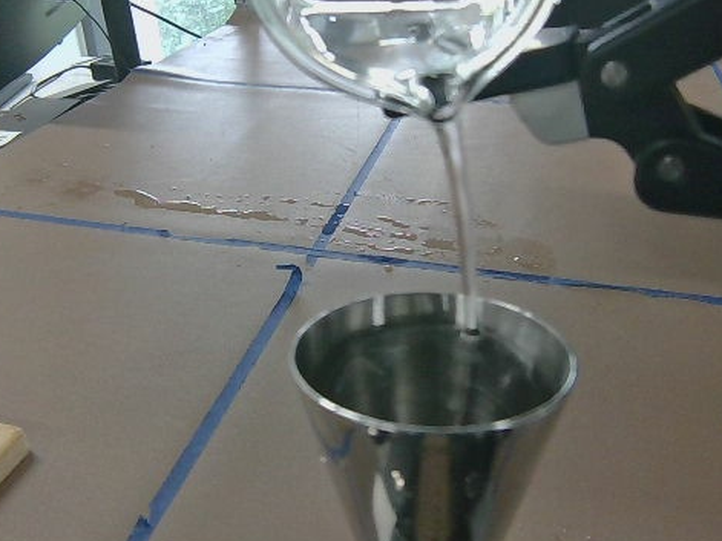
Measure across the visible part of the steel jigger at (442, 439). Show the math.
True span ≈ 3.6 cm
Opposite edges: (318, 439), (546, 439)
Span in the image = 546 − 318 = 228 px
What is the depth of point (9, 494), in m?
0.367
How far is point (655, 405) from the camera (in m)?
0.419
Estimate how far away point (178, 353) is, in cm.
46.8
